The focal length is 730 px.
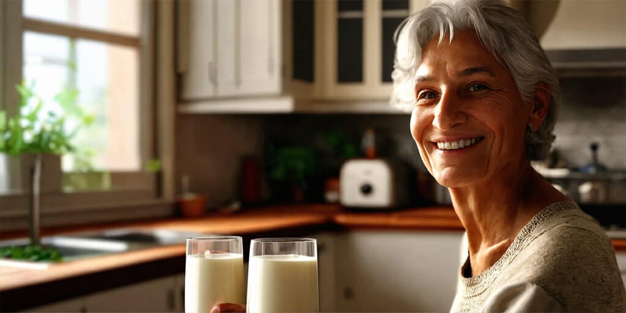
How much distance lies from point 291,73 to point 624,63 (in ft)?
4.81

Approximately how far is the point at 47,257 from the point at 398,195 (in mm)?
1883

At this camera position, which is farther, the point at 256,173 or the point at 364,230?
the point at 256,173

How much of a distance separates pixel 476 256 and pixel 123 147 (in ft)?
7.79

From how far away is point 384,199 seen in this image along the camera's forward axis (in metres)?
3.51

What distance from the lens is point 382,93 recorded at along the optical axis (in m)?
3.61

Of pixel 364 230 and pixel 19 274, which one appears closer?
pixel 19 274

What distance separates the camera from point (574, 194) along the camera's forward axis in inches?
131

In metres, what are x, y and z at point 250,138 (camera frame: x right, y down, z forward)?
(-0.36, -0.10, 4.20)

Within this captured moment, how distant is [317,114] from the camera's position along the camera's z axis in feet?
14.4

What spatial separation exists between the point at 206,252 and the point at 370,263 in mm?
2298

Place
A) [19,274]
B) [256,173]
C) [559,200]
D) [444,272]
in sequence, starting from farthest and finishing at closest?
1. [256,173]
2. [444,272]
3. [19,274]
4. [559,200]

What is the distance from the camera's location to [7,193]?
2.76 metres

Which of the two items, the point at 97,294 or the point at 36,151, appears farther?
the point at 36,151

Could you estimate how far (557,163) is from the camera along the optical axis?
358cm

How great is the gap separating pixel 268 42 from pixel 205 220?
35.0 inches

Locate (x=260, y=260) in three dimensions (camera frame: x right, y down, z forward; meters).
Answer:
(-0.07, 0.14, 0.98)

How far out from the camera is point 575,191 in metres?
3.33

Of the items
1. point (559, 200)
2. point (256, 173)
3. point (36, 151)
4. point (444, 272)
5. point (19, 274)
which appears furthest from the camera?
point (256, 173)

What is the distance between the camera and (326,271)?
10.7 feet

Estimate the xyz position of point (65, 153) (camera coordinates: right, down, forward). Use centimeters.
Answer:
(-92, -1, 271)

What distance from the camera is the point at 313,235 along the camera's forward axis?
3.17 meters

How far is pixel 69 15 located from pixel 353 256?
1632mm
